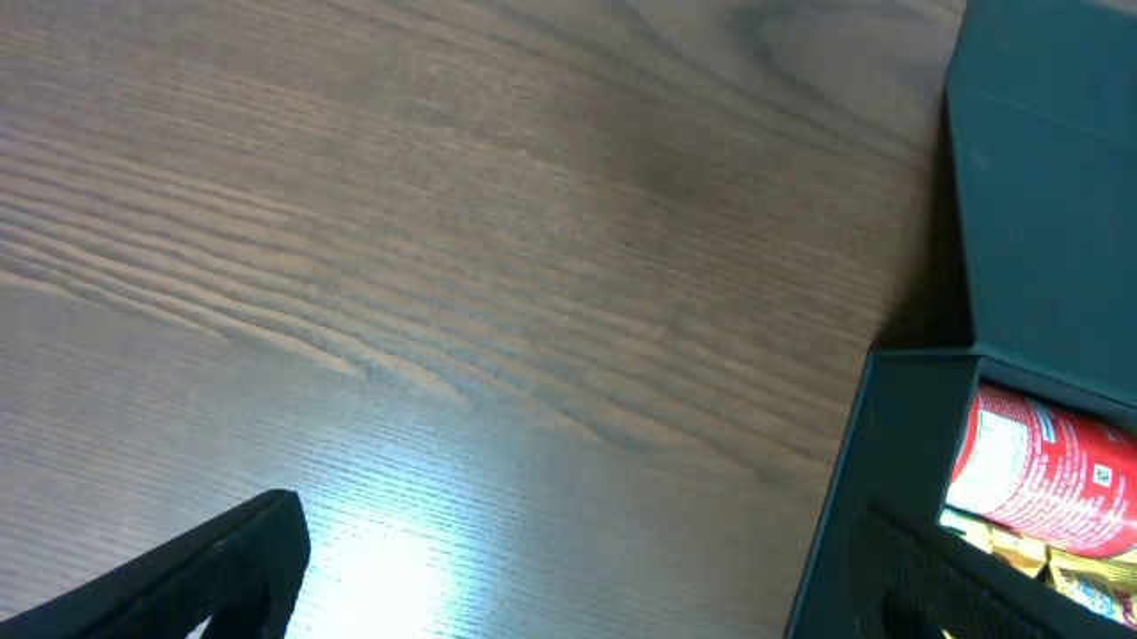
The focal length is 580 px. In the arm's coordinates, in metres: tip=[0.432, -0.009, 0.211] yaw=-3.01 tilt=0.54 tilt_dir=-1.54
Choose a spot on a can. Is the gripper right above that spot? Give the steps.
Can: at (1043, 471)
Going straight down, the gripper lands at: (543, 413)
Gap right in the picture ~ 0.220 m
Gap up in the picture ~ -0.017 m
Picture right, in the arm's axes = (cos(yaw), sin(yaw)) = (cos(-3.01), sin(-3.01)) = (-0.991, -0.131)
Picture up, in the arm's axes = (-sin(yaw), cos(yaw)) = (0.131, -0.991)
Move = gap right * picture right + gap up * picture up = 0.220 * (-0.991, -0.131) + (-0.017) * (0.131, -0.991) = (-0.220, -0.012) m
Target = tip + move = (0.432, -0.009) + (-0.220, -0.012) = (0.212, -0.021) m
Length of the move = sqrt((-0.220)**2 + (-0.012)**2) = 0.220 m
Lined up (within 0.02 m)? 0.220 >= 0.02, so no
